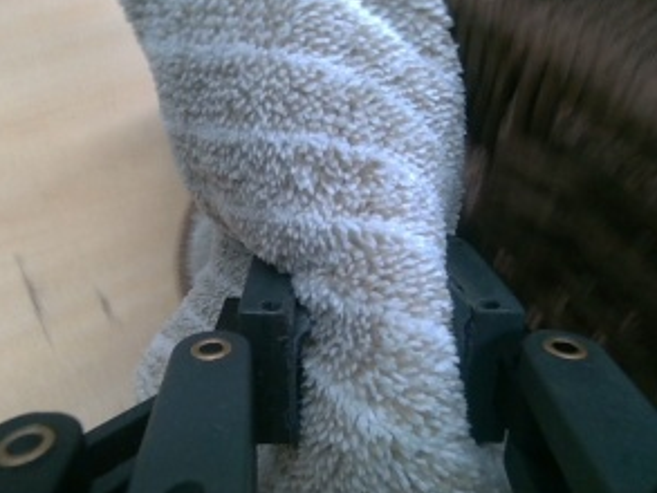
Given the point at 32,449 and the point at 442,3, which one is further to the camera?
the point at 442,3

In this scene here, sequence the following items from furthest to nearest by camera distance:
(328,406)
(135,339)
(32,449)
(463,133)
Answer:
(135,339), (463,133), (328,406), (32,449)

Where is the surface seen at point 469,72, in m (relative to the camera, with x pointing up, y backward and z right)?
(0.034, -0.097, 0.028)

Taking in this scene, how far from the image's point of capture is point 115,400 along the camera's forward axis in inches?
6.05

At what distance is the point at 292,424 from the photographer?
0.253 ft

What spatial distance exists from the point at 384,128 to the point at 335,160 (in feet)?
0.036

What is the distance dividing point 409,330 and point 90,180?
7.06 inches

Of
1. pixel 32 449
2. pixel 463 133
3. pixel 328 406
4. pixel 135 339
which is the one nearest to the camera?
pixel 32 449

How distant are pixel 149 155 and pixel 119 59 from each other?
80 mm

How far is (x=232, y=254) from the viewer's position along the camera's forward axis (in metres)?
0.105

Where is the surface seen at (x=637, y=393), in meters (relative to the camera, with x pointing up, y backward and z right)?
(-0.019, -0.063, 0.039)

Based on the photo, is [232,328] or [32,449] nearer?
[32,449]

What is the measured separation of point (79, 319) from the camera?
168 millimetres

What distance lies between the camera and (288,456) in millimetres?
78

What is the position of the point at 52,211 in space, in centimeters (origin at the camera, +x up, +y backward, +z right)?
(1.4, -19.5, -11.4)

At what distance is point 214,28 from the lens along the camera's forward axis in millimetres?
87

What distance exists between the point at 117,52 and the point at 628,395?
0.284m

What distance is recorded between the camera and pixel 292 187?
0.083 m

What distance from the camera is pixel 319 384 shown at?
79mm

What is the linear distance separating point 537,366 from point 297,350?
0.119 ft

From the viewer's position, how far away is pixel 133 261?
0.185 m

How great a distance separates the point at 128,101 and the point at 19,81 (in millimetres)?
59

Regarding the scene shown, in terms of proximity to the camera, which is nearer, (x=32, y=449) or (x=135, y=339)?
(x=32, y=449)
